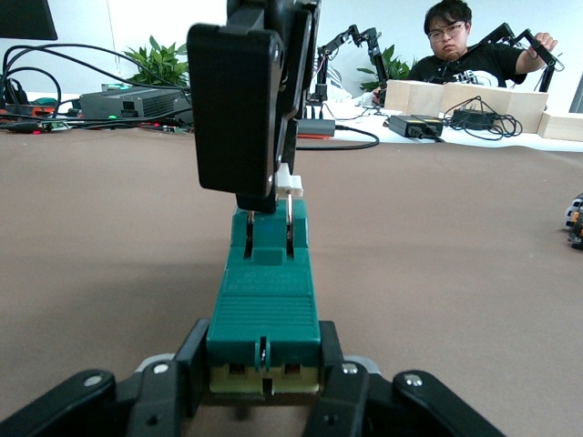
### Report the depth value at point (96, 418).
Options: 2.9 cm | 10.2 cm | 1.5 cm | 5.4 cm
10.2 cm

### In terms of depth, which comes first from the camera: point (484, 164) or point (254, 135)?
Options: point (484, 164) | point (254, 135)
point (254, 135)

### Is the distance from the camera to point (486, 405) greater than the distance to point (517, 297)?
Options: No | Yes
No

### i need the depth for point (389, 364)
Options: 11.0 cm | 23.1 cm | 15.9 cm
15.9 cm

